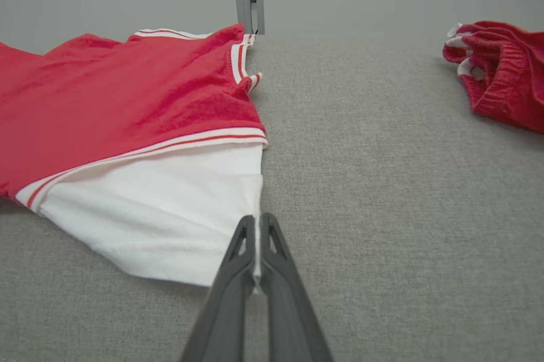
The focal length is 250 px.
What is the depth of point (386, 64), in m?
0.268
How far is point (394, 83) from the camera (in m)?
0.235
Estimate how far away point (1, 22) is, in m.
0.652
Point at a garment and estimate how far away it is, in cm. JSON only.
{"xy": [523, 88], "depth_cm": 16.8}
